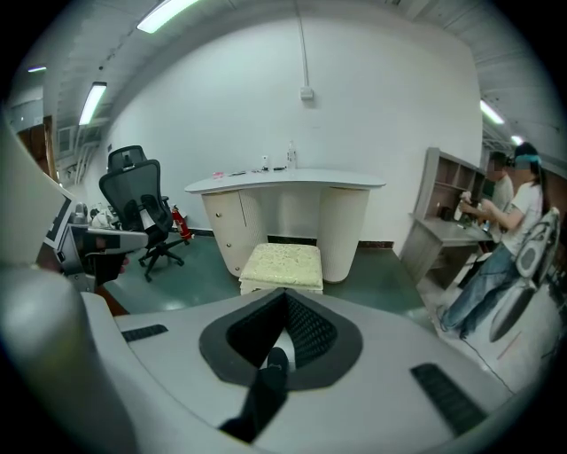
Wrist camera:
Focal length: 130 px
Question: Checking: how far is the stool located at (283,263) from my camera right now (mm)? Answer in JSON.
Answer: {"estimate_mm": 571}

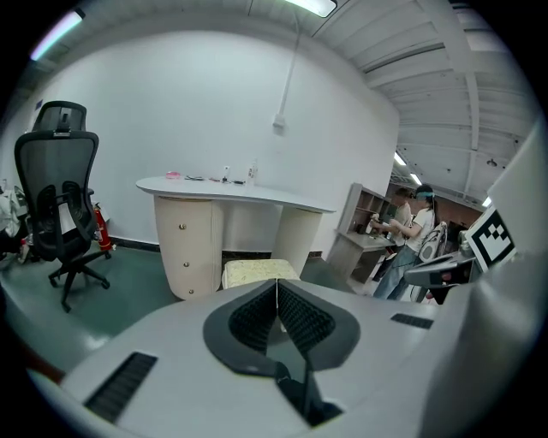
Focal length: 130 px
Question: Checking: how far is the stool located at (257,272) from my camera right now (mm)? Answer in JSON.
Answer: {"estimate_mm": 565}

